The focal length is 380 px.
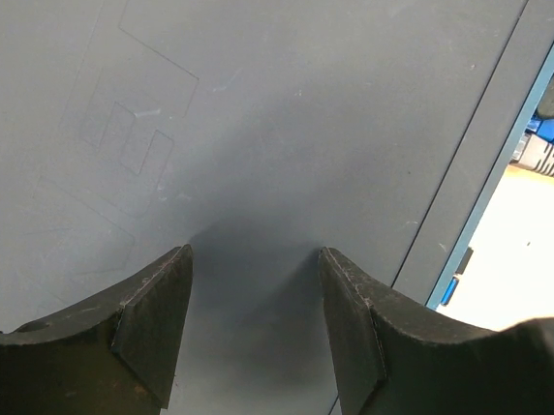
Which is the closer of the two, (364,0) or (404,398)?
(404,398)

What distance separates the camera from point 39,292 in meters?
0.160

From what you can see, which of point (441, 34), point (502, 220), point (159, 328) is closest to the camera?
point (159, 328)

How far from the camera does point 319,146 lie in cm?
15.1

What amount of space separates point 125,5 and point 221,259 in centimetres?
10.9

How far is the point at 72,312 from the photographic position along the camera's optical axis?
82mm

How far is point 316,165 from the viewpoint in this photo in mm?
151

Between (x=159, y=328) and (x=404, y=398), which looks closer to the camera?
(x=404, y=398)

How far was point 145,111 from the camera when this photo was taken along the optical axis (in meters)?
0.152

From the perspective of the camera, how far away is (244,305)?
6.17 inches

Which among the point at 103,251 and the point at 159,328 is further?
the point at 103,251

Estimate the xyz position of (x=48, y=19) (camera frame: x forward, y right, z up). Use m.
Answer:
(0.151, -0.092, 0.076)

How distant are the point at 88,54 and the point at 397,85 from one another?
0.124 m

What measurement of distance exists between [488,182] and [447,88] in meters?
0.040

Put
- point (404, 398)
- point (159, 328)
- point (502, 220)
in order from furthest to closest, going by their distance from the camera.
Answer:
point (502, 220), point (159, 328), point (404, 398)

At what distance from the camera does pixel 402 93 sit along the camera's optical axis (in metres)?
0.148

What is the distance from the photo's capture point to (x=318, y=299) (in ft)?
0.509

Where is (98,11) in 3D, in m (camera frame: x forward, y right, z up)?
(0.150, -0.072, 0.079)

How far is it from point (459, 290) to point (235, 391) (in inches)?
4.77

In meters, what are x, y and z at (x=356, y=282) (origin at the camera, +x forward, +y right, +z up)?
(0.102, 0.021, -0.020)

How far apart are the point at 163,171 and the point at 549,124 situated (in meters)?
0.161

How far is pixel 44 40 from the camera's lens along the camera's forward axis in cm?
15.2
